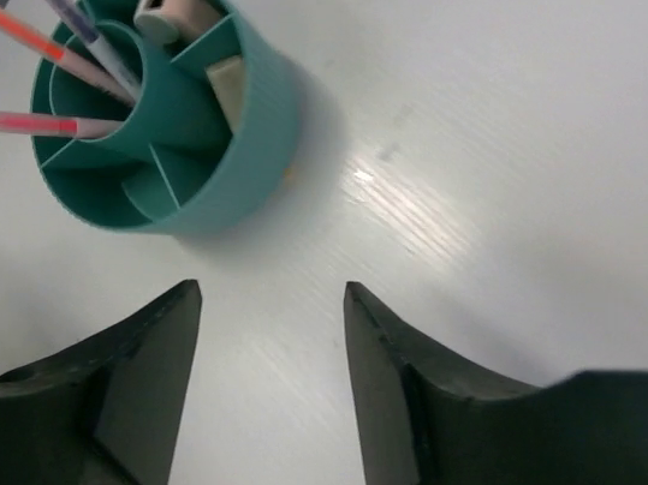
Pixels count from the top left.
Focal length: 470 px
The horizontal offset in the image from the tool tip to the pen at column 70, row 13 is 10 cm to the left.
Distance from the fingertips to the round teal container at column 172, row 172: 13 cm.
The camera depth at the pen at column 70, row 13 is 23 cm.
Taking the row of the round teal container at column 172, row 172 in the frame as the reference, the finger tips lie below it.
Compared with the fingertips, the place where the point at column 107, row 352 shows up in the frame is lower.
